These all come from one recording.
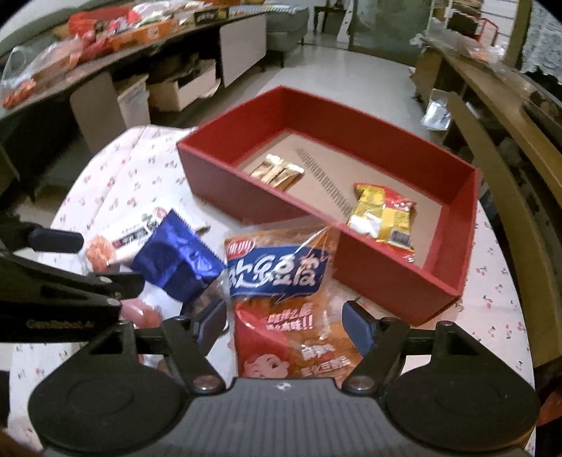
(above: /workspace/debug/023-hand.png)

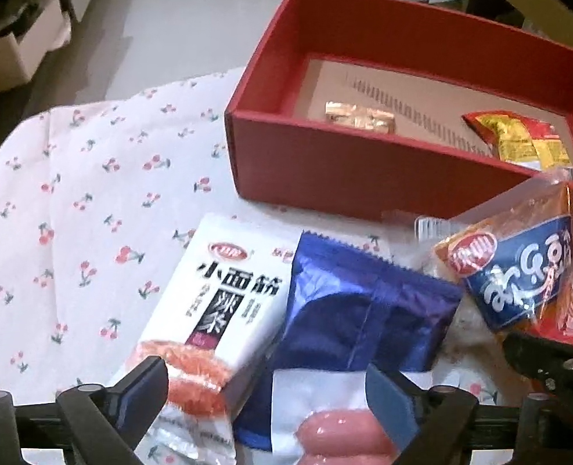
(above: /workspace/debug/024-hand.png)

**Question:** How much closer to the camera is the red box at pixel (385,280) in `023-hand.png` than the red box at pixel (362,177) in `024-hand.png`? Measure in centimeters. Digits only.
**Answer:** 4.7

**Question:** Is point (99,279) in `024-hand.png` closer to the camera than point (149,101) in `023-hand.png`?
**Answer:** Yes

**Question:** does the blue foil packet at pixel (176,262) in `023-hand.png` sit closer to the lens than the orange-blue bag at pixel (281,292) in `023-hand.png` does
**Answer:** No

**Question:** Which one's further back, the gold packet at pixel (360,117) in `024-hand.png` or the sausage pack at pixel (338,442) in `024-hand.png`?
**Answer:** gold packet

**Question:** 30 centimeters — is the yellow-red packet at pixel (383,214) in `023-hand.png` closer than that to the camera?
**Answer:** Yes

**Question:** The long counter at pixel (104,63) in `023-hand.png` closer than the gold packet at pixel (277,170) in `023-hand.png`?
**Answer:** No

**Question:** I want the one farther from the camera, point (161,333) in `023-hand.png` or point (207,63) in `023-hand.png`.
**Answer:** point (207,63) in `023-hand.png`

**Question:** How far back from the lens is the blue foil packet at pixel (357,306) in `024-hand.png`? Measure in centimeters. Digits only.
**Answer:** 18.6

